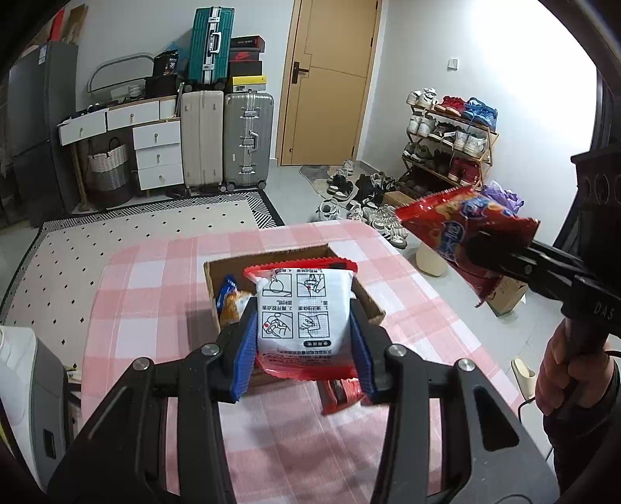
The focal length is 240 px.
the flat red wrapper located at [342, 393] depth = 29cm
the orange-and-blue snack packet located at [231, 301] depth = 29cm
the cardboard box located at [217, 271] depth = 37cm
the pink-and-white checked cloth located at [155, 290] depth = 43cm
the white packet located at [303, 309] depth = 11cm
